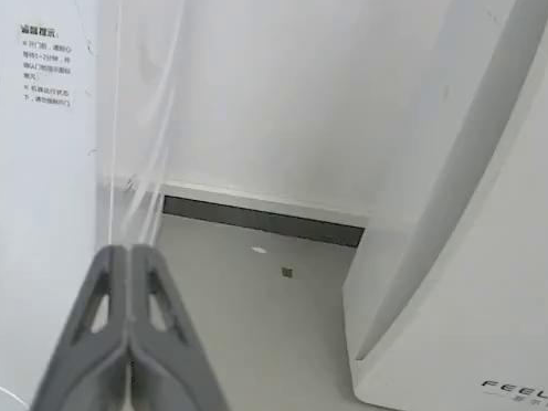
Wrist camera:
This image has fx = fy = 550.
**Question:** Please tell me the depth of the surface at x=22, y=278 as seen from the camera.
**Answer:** Approx. 39.2 cm.

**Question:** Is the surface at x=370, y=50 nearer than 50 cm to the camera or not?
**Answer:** No.

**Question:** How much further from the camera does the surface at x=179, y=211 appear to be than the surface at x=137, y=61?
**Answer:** Approx. 57.7 cm.

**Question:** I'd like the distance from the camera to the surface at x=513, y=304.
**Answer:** Approx. 60.4 cm.

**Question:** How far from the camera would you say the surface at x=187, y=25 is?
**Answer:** Approx. 81.2 cm.

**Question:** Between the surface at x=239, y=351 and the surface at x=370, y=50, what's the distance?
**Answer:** Approx. 45.9 cm.

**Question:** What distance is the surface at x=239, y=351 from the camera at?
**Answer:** Approx. 77.4 cm.

